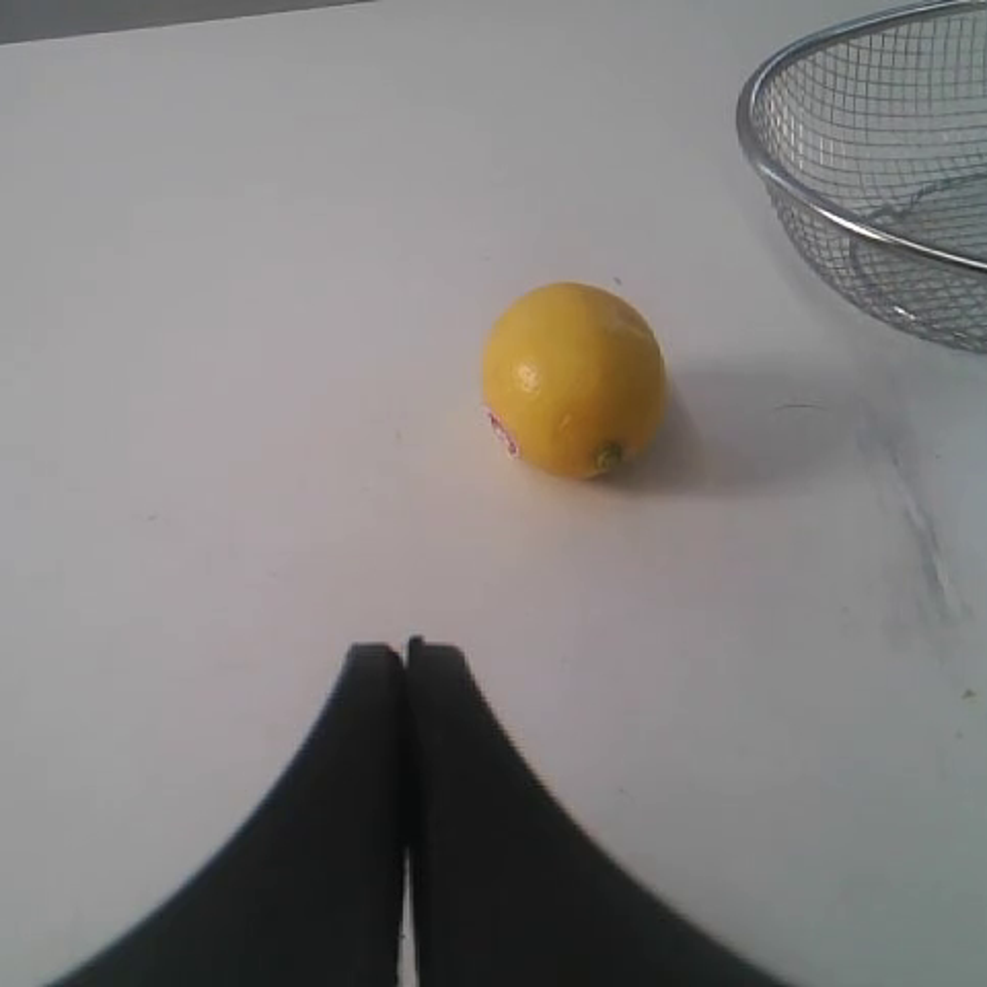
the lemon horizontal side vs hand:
right
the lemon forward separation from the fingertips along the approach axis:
17.4 centimetres
